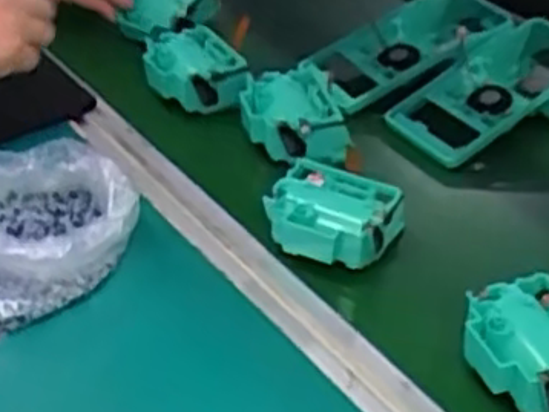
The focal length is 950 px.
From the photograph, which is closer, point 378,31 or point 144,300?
point 144,300

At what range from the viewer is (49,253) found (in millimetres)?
558

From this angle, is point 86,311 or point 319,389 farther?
point 86,311

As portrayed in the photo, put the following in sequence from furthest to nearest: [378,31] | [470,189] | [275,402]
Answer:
[378,31], [470,189], [275,402]

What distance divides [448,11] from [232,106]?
9.22 inches

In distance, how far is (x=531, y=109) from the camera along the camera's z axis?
75.2cm

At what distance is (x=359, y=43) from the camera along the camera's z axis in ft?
2.677

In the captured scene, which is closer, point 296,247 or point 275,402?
point 275,402

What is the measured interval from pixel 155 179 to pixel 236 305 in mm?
142

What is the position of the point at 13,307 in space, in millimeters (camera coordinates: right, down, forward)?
(-149, 58, 556)

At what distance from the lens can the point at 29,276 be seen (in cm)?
55.9

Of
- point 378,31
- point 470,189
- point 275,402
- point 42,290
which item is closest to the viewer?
point 275,402

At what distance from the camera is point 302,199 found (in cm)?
61.0

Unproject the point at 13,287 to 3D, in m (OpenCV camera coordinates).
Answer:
(-0.150, 0.047, 0.558)

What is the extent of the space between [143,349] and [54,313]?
0.189ft

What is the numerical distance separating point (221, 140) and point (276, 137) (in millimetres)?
62

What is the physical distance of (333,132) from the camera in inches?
27.42

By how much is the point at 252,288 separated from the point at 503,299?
151mm

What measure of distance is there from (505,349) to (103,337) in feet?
0.750

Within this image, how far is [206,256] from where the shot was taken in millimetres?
606

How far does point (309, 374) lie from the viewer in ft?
1.711

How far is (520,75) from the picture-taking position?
835 mm

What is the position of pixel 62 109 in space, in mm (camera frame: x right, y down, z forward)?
(-167, -76, 763)
